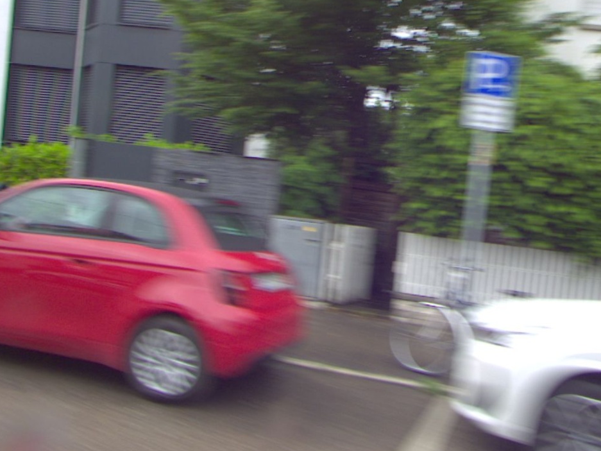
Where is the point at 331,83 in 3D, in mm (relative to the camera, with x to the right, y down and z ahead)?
(614, -2546, 11812)

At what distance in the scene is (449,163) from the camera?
8.02 meters

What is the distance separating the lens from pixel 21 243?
5.24 meters

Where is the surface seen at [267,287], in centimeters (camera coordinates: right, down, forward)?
(-24, 48, 513)

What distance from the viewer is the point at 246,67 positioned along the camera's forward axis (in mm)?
10487

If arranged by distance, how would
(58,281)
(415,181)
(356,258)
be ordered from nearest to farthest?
(58,281) → (415,181) → (356,258)

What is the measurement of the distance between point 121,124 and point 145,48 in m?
1.98

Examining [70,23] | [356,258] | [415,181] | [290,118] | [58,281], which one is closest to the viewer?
[58,281]

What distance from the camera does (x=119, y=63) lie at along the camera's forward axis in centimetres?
1713

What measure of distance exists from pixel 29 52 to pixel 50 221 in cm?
1569

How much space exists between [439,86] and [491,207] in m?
1.75

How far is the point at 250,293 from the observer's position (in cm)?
495

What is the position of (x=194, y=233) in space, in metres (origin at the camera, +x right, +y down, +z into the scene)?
(-0.77, 0.06, 4.95)

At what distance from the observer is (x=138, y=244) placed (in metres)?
5.03

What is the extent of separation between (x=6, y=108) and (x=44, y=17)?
2747 mm

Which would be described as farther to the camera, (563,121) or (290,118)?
(290,118)

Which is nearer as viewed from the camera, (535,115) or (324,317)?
(535,115)

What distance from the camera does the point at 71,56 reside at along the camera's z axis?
19126 mm

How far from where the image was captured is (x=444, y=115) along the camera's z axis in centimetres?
803

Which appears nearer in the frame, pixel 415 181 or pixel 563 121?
pixel 563 121

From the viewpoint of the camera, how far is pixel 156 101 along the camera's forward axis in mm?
17007

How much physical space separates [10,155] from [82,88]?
11.2 ft

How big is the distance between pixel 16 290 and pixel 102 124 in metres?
12.8
